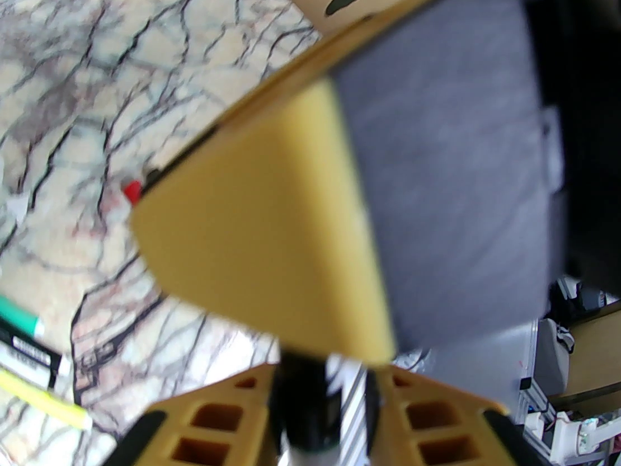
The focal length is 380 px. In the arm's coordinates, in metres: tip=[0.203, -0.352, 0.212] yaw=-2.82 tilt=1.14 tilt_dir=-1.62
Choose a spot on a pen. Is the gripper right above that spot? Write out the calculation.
Pen: pixel (301, 409)
Spot straight below the gripper: (307, 364)
Error right in the image ~ -0.006 m
Error up in the image ~ -0.013 m
Image right, in the arm's axes = (cos(yaw), sin(yaw)) = (cos(-2.82), sin(-2.82)) = (-0.949, -0.316)
Image up, in the arm's axes = (-sin(yaw), cos(yaw)) = (0.316, -0.949)
Move = error right * image right + error up * image up = -0.006 * (-0.949, -0.316) + (-0.013) * (0.316, -0.949) = (0.002, 0.014) m
New position = tip + move = (0.203, -0.352) + (0.002, 0.014) = (0.205, -0.338) m
Length of the move = sqrt(0.002**2 + 0.014**2) = 0.014 m
Lined up (within 0.02 m)? 0.014 < 0.02, so yes
